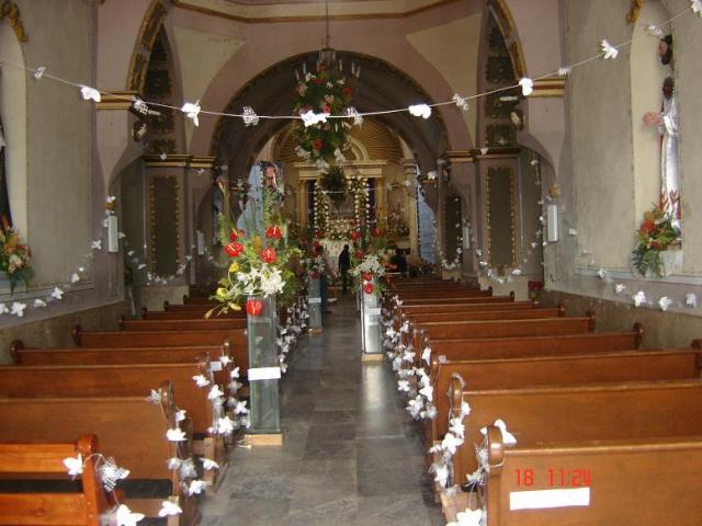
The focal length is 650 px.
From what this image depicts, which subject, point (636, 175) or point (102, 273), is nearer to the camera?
point (636, 175)

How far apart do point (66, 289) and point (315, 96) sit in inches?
176

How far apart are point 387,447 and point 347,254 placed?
12108mm

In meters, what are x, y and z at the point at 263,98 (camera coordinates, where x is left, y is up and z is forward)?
(1.72, 3.25, 12.76)

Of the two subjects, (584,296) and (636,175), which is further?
(584,296)

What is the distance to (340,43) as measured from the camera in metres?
11.2

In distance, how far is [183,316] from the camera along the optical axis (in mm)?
6828

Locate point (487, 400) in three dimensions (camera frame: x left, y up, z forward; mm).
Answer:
(-629, -634, 2982)

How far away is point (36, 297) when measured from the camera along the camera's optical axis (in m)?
4.96

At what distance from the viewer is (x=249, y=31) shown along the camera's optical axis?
36.2 feet

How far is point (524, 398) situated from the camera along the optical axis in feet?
9.76

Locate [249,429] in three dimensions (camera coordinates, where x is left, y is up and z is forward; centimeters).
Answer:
(75, -122, 477)

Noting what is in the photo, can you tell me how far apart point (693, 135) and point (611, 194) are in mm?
1480

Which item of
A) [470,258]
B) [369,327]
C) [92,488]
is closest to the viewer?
[92,488]

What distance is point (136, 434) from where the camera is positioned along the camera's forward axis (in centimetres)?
315

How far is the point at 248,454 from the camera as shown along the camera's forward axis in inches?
178

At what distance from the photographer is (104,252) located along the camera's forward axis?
650 centimetres

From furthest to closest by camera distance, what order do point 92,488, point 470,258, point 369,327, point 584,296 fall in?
point 470,258 > point 369,327 > point 584,296 > point 92,488

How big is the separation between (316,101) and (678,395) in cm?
670

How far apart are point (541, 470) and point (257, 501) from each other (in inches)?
81.0

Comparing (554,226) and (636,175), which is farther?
(554,226)

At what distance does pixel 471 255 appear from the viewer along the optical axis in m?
11.0

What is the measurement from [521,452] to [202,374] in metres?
2.25
